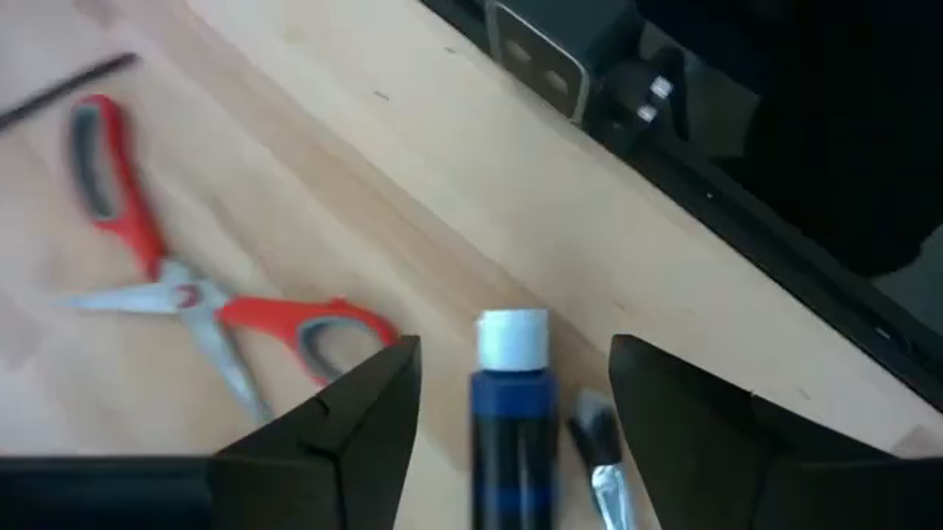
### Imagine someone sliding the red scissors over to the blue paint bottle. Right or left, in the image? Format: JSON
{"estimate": "right"}

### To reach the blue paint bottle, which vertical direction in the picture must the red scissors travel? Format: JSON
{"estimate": "down"}

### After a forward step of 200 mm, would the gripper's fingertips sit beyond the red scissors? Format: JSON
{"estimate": true}

